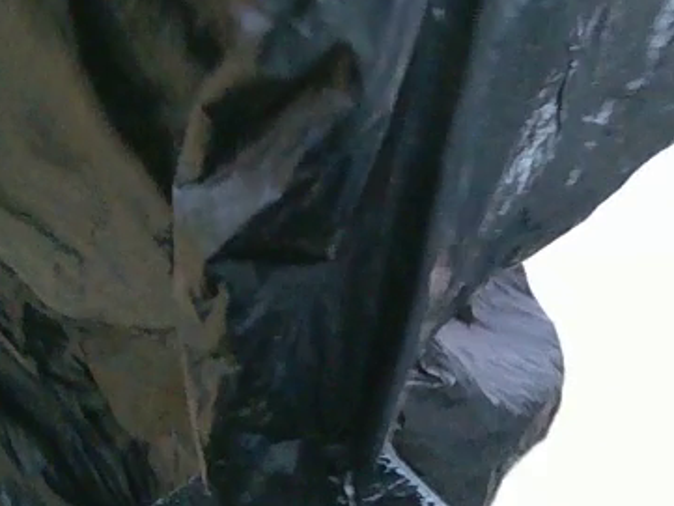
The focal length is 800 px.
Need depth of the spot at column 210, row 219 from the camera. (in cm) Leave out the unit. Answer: 6.9
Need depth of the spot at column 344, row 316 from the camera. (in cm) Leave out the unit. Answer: 7.7
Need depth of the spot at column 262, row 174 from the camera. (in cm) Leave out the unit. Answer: 6.8
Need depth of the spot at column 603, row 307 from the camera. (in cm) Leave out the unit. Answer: 40.8
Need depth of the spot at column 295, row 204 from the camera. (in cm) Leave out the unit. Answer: 6.9
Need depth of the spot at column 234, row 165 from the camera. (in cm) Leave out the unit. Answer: 6.8
